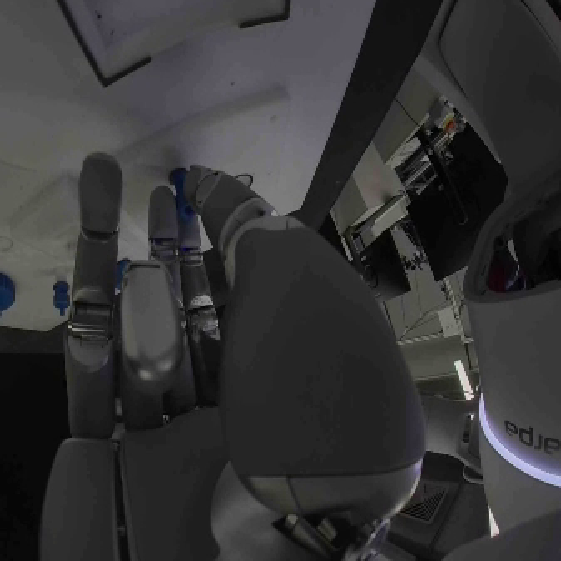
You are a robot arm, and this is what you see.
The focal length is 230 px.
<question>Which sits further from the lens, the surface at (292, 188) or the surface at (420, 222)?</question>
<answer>the surface at (420, 222)</answer>
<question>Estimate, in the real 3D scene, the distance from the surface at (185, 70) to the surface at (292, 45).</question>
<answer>around 5.1 cm</answer>
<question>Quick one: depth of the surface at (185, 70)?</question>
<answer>around 7.2 cm</answer>
